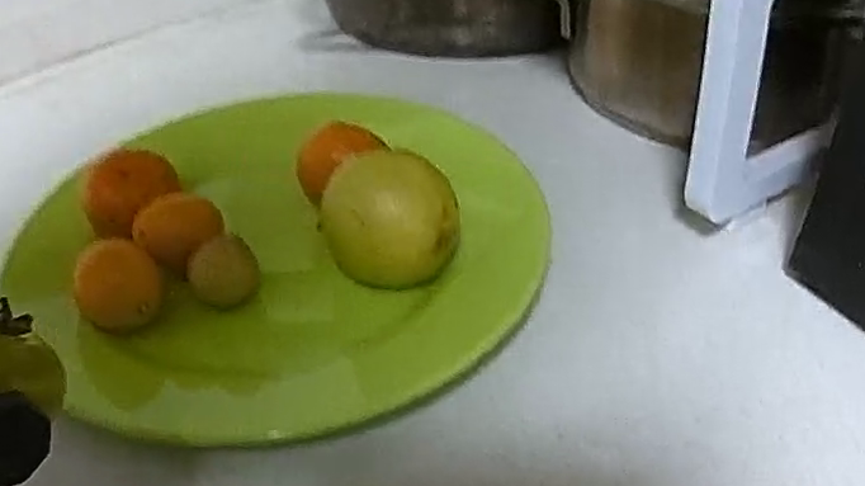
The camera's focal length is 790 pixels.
The range from the camera to the green plate at <324, 354> is 26.5 centimetres.
Edge to edge, the large pale green fruit at <387, 211> spans 4.8 centimetres.
The Euclidean distance from the large pale green fruit at <387, 211> to the green plate at <324, 354> measures 5.3 centimetres.
